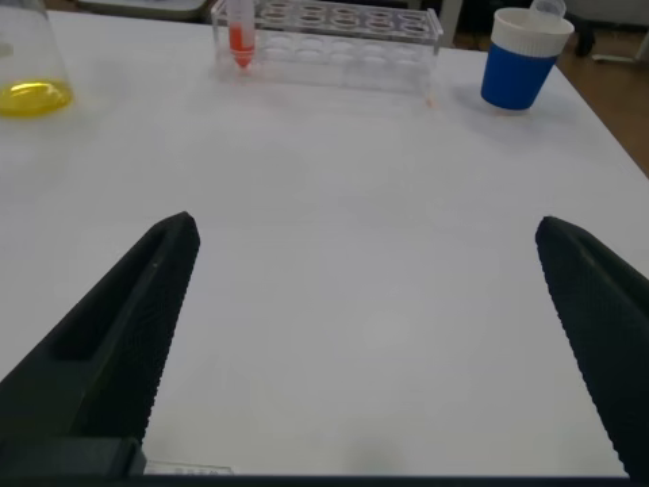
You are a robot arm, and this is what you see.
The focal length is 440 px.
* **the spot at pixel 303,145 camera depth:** 412mm
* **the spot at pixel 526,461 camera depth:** 215mm
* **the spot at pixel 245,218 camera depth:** 332mm
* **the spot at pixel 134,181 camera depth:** 357mm
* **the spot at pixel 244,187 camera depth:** 360mm
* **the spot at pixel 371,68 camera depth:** 492mm
